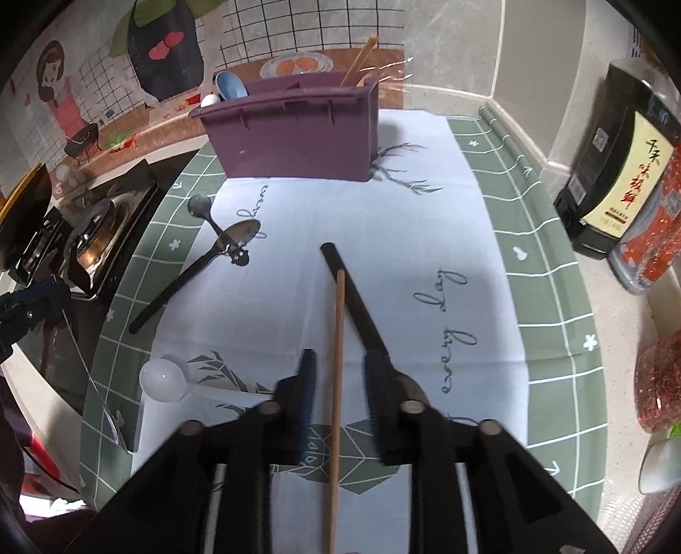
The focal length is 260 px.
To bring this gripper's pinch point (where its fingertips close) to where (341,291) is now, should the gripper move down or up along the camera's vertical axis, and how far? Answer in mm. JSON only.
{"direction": "up", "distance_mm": 35}

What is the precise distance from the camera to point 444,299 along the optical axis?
0.185 m

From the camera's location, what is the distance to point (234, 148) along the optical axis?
24.4 cm

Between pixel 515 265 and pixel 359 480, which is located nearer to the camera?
pixel 359 480

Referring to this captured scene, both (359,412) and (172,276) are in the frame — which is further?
(172,276)

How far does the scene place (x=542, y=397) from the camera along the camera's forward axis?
0.134 metres

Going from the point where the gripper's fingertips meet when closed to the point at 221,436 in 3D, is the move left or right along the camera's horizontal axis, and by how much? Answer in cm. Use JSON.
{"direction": "left", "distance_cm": 3.6}

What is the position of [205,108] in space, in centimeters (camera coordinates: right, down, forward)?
(-13.6, -18.3, 19.2)

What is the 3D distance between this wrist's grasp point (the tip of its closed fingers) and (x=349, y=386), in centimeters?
4.0

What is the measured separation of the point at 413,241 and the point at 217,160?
30.0 centimetres

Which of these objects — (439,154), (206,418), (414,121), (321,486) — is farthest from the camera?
(414,121)

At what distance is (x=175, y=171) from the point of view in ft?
1.045

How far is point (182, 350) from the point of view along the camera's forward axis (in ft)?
0.590

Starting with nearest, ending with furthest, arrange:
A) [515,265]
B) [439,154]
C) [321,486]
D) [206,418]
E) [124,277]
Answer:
[321,486], [206,418], [515,265], [124,277], [439,154]

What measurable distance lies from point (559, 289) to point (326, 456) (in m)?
0.226

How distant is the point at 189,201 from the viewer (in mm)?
265

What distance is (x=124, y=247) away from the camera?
0.806ft

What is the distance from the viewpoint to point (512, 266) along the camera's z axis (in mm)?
194

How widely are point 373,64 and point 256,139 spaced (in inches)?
9.17

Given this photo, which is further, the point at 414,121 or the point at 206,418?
the point at 414,121

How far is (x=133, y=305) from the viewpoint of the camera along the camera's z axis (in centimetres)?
20.2

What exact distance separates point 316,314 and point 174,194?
0.848 ft

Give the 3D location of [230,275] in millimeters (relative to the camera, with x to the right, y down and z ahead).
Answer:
(-95, -12, 213)

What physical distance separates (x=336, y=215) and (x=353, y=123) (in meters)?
0.088

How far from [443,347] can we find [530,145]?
0.859ft

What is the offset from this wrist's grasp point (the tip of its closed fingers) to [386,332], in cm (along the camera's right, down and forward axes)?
(3.1, -0.7, 4.7)

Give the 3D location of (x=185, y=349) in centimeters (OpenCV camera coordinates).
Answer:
(-12.3, 4.8, 18.0)
